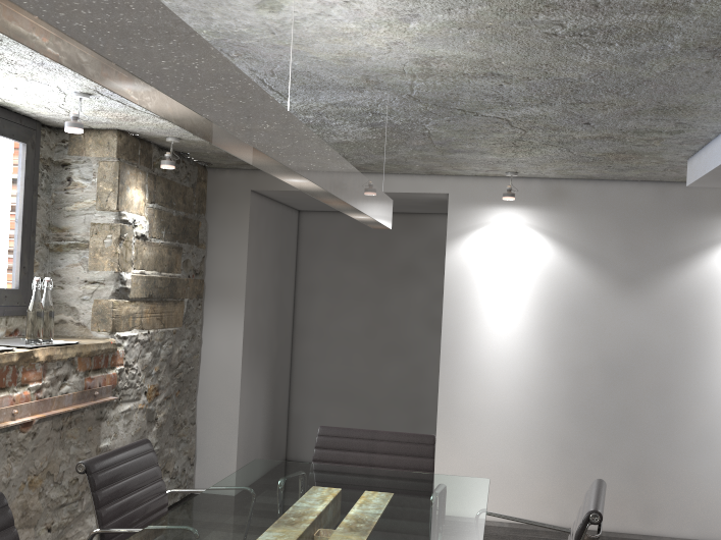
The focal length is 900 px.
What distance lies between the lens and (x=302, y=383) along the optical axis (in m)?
7.22

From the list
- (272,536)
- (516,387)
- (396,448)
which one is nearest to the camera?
(272,536)

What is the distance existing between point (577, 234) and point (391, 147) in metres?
1.49

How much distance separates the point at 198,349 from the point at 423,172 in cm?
184

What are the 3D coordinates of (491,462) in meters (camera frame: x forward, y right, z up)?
(5.61, 0.81, -1.20)

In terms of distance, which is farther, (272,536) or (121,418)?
(121,418)

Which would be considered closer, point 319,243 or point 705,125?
point 705,125

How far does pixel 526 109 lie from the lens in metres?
3.64

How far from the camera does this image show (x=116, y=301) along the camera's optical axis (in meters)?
4.65

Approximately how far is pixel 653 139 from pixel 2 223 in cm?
305

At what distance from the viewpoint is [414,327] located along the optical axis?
7.09 metres

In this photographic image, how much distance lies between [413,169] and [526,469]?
6.50 feet

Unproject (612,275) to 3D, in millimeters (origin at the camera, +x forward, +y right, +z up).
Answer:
(5531, 1541, -35)

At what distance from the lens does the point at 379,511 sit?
2.76 metres

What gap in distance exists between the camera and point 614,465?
18.0 feet

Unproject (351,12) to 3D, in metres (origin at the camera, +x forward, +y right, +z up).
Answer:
(2.51, -0.03, 0.71)

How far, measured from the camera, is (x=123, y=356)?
15.5 ft

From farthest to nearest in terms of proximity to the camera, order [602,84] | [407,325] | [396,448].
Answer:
[407,325], [396,448], [602,84]

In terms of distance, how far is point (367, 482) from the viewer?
3183 mm

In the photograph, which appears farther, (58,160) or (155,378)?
(155,378)

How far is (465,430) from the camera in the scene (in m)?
5.65

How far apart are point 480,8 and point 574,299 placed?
3.42 metres

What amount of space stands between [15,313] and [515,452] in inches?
120
